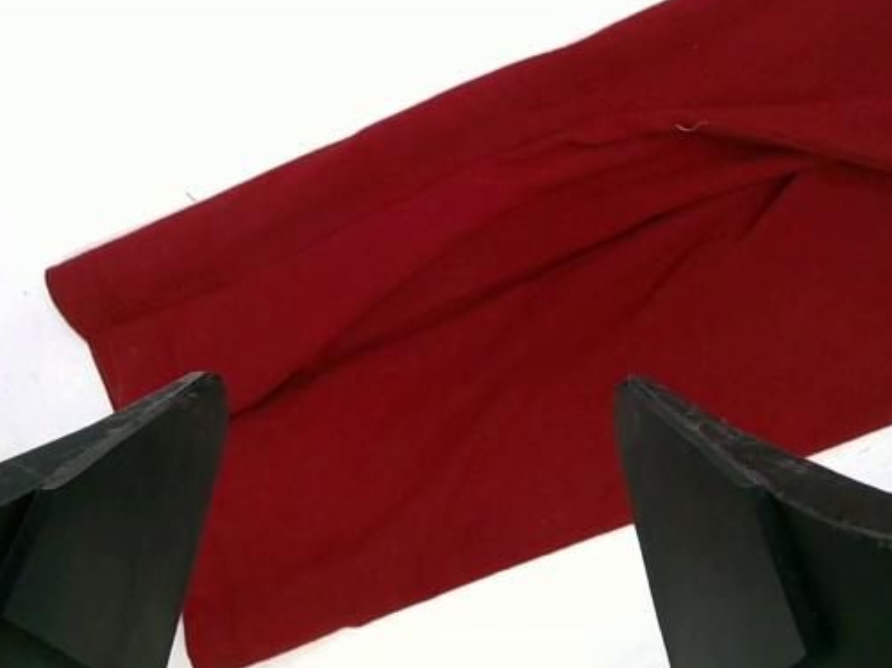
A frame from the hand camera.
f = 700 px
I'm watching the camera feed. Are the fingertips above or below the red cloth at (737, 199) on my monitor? below
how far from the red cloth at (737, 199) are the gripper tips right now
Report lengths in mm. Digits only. 195
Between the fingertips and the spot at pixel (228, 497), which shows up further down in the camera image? the spot at pixel (228, 497)
